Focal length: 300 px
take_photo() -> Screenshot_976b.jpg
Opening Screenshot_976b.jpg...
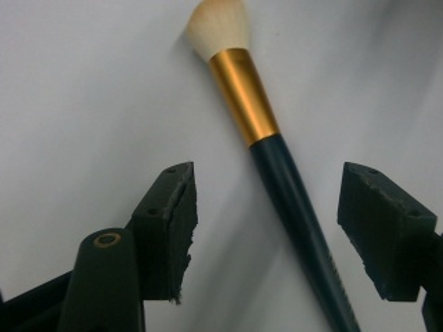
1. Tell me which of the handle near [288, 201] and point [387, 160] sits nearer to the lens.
the handle near [288, 201]
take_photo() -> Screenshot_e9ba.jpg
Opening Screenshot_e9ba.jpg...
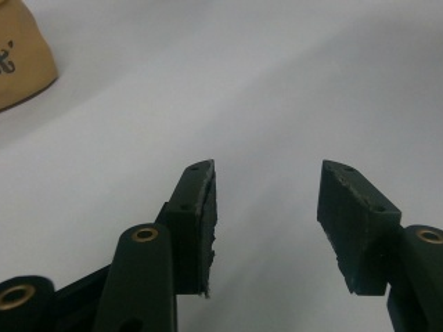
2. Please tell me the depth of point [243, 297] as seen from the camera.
around 14.7 centimetres
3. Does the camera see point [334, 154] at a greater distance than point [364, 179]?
yes
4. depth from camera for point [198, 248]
around 7.6 centimetres
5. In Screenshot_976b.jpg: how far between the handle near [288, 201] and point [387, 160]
around 6.3 centimetres
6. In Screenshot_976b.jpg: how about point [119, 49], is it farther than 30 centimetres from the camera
no
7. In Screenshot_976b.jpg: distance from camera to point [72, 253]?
around 13.9 centimetres
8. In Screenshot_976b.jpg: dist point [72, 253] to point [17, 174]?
around 4.7 centimetres
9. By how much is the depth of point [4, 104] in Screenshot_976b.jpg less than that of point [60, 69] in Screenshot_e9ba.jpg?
8.6 centimetres
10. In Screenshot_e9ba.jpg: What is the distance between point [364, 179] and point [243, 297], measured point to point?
around 9.2 centimetres
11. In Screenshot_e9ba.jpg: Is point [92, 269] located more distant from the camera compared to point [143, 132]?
no
